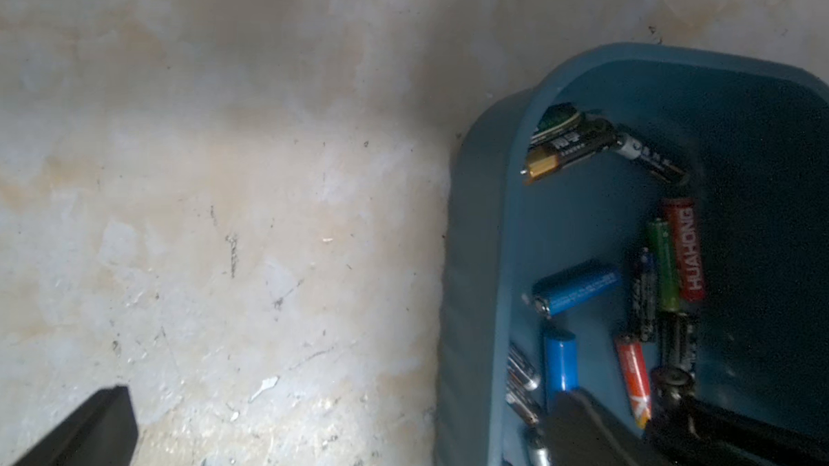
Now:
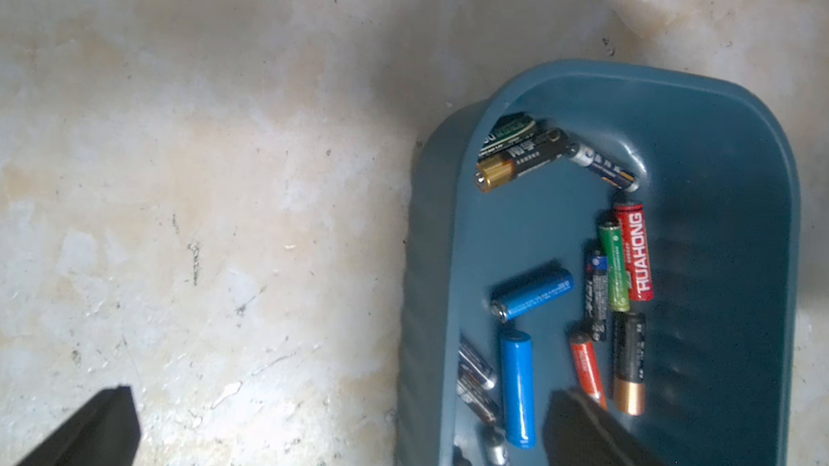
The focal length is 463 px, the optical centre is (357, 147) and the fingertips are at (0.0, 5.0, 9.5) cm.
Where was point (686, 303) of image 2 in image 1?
[741, 303]
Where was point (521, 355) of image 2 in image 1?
[565, 355]
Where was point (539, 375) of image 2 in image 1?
[584, 376]
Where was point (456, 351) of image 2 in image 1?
[505, 348]
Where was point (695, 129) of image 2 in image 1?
[752, 118]
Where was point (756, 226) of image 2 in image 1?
[822, 220]
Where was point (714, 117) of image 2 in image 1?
[775, 103]
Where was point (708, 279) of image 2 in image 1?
[766, 277]
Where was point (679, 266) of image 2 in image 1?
[734, 263]
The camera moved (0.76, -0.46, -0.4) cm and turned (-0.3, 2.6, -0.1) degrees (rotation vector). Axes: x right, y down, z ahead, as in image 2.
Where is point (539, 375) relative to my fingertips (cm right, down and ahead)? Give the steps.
Same point in image 1: (584, 376)
Lens distortion: small
Corrected for the turn = (584, 376) rotated by (0.3, -2.6, 0.1) degrees = (558, 369)
Parallax in x = 558 − 539 = 19 px
Pixels from centre = 558 − 357 = 201 px
Depth = (focal length × move right − pixels from centre × move ahead) ÷ parallax = (463 × 0.76 − 201 × (-0.4)) ÷ 19 = (351.88 − (-80.4)) ÷ 19 = 432.28 ÷ 19 = 22.8 cm
Right of the camera ≈ 9.0 cm
Down from the camera ≈ 10.5 cm
Offset = (right, down, depth) − fingertips = (9.0, 10.5, 22.8) − (0.0, 5.0, 9.5) = (9.0, 5.5, 13.3) cm
Between the fingers? no
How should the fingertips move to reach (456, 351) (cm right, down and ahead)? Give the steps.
Same point in image 1: (505, 348)
Lens distortion: small
Corrected for the turn = (505, 348) rotated by (0.3, -2.6, 0.1) degrees = (482, 343)
Parallax in x = 482 − 456 = 26 px
Pixels from centre = 482 − 357 = 125 px
Depth = (focal length × move right − pixels from centre × move ahead) ÷ parallax = (463 × 0.76 − 125 × (-0.4)) ÷ 26 = (351.88 − (-50)) ÷ 26 = 401.88 ÷ 26 = 15.5 cm
Right of the camera ≈ 3.4 cm
Down from the camera ≈ 6.4 cm
Offset = (right, down, depth) − fingertips = (3.4, 6.4, 15.5) − (0.0, 5.0, 9.5) = (3.4, 1.4, 6.0) cm
Between the fingers? no
